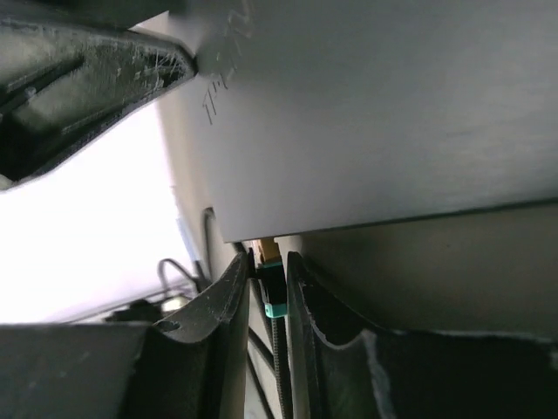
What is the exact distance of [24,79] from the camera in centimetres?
11.3

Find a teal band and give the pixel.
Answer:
(276, 310)

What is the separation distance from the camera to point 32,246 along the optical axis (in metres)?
0.652

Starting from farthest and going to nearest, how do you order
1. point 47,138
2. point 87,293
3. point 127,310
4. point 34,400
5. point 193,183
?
point 87,293 → point 127,310 → point 193,183 → point 47,138 → point 34,400

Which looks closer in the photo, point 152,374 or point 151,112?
point 152,374

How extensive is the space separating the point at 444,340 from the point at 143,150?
0.675 metres

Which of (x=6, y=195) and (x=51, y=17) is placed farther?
(x=6, y=195)

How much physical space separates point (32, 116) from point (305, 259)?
0.381 ft

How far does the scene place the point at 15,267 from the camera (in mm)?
659

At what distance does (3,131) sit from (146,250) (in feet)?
2.293

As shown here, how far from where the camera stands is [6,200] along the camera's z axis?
584mm

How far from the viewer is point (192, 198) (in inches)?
16.40

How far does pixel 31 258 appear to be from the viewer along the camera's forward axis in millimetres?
664

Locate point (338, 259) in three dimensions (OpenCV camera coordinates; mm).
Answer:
(20, 16, 114)

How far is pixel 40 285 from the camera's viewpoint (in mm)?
704

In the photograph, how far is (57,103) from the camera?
122 mm

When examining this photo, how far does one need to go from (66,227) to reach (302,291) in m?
0.705

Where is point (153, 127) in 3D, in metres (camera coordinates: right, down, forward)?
(-0.230, -0.154, 0.621)
